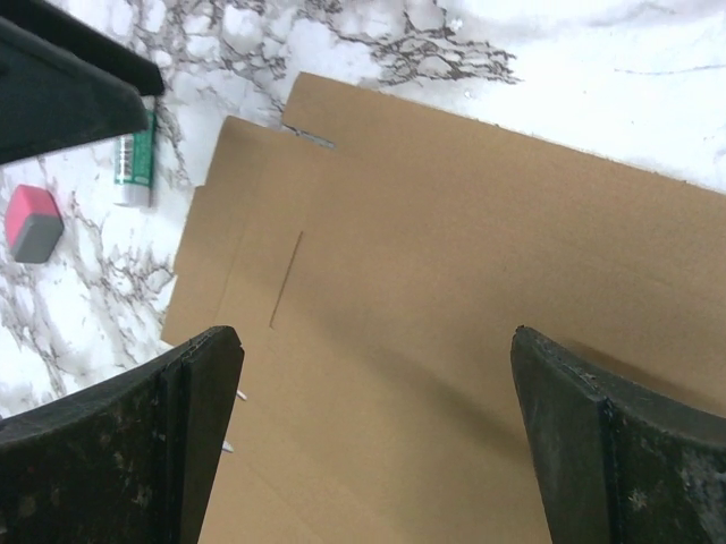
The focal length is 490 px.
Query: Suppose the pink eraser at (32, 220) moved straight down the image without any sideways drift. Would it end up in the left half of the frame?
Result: Yes
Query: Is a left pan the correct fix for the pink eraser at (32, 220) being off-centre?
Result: Yes
